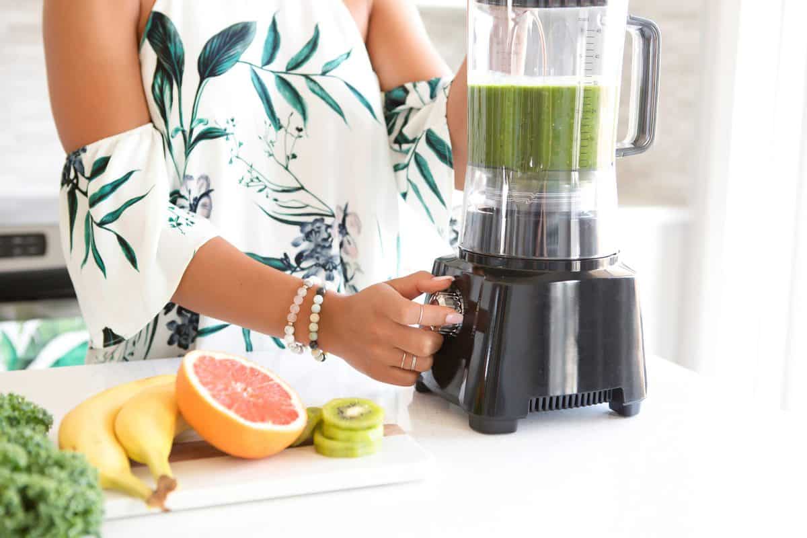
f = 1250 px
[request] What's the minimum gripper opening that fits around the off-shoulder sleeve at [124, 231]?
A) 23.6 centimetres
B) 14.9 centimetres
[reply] B
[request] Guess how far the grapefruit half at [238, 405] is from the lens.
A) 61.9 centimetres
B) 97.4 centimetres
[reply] B
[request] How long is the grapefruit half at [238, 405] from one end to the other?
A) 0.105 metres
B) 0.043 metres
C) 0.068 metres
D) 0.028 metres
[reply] A
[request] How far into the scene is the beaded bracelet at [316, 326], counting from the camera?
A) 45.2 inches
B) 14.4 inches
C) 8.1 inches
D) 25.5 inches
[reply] A
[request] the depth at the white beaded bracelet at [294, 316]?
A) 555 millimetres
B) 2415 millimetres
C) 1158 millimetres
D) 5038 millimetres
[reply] C
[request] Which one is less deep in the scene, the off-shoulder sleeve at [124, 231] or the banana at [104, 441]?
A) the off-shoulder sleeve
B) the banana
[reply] B
